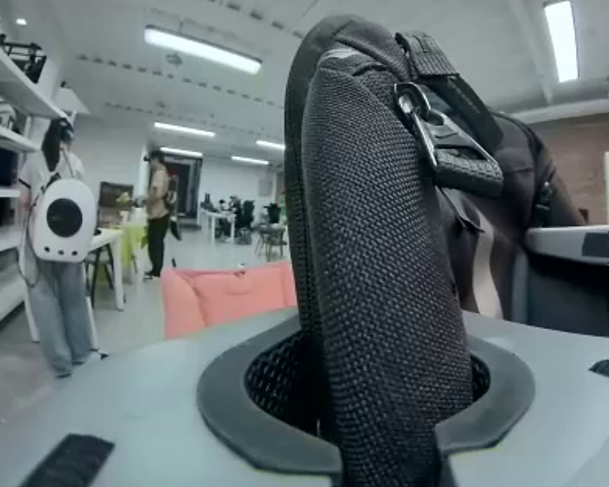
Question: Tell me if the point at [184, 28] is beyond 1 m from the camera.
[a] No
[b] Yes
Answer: [b] Yes

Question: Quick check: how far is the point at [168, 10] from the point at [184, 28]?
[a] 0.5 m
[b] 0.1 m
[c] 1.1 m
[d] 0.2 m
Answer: [a] 0.5 m

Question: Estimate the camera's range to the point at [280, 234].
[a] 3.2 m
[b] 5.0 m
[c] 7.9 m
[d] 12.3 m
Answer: [b] 5.0 m

